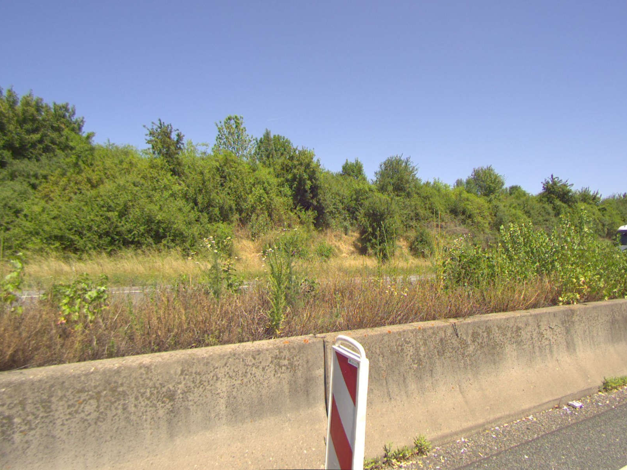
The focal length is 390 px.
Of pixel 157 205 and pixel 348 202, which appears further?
pixel 348 202

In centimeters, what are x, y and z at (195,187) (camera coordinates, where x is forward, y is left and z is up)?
(2568, 786, 306)

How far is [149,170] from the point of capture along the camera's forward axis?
945 inches

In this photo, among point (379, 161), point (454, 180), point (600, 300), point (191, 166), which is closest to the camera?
point (600, 300)

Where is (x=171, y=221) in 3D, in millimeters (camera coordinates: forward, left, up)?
(22972, 8528, 749)

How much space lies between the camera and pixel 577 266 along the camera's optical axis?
4470 mm

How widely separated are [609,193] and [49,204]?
71864 millimetres

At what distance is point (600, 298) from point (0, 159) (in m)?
28.1

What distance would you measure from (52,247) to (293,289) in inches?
824

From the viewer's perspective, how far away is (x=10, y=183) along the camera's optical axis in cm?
2067

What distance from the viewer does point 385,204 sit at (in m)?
30.8

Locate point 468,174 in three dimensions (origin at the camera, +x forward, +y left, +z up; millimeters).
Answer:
(51548, -20607, 7684)

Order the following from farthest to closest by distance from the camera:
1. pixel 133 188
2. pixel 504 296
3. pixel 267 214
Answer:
1. pixel 267 214
2. pixel 133 188
3. pixel 504 296

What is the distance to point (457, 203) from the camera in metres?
39.5

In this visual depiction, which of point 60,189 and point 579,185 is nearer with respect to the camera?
point 60,189

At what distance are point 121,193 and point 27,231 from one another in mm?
4755

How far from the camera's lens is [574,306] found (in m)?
4.15

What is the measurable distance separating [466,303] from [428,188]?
3755 cm

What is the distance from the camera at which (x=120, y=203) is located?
21.5 metres

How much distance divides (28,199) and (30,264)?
13.5 ft

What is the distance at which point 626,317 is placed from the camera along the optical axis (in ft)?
15.3

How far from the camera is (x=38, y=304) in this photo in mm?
10436

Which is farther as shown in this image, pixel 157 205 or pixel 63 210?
pixel 157 205
